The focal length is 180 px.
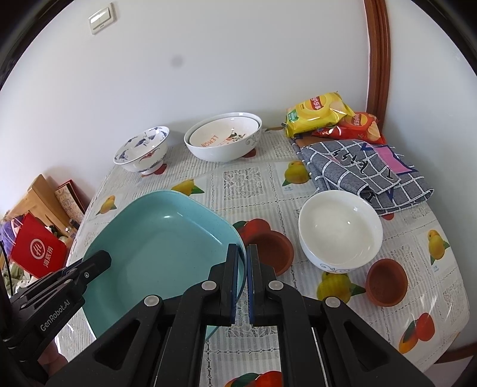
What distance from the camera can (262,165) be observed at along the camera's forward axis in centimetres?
40.2

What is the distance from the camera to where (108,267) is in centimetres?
13.7

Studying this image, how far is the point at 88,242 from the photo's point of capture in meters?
0.334

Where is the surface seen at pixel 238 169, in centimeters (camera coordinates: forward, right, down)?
(40.5, -0.7, -7.5)

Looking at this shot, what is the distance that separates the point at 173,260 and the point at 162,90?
51.3cm

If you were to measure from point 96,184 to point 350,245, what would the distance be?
3.026 feet

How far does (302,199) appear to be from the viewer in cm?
32.6

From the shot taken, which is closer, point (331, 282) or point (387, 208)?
point (331, 282)

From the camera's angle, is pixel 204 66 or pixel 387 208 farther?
pixel 204 66

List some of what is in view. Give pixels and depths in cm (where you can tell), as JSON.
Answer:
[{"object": "brown saucer", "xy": [268, 250], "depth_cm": 25.5}, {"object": "checked cloth", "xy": [363, 176]}, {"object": "plain white bowl", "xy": [341, 232], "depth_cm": 25.2}]

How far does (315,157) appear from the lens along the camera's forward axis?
0.322 meters

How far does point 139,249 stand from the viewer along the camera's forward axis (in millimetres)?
150

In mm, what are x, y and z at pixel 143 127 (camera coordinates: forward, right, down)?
(505, -324, -248)

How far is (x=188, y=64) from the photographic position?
15.32 inches

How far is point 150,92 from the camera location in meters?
0.430

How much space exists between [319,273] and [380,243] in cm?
9.8

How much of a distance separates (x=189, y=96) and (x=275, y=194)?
0.387m

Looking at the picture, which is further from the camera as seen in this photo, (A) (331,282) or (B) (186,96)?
(B) (186,96)
